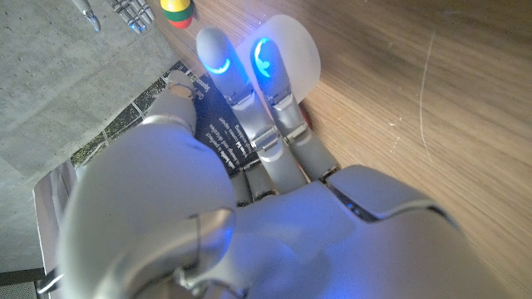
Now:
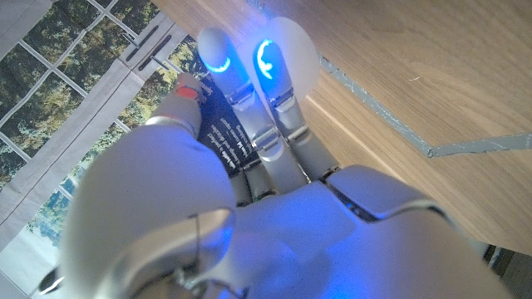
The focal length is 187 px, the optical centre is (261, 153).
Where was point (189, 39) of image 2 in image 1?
hidden
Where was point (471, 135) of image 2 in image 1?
out of view
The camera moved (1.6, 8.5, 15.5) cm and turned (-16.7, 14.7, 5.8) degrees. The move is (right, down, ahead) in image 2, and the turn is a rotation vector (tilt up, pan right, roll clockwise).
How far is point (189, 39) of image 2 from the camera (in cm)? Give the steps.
Same point in image 1: hidden, so can't triangulate
Estimated depth ~ 52.2 cm
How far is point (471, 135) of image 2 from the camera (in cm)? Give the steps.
Same point in image 1: out of view, so can't triangulate
Estimated depth ~ 19.4 cm
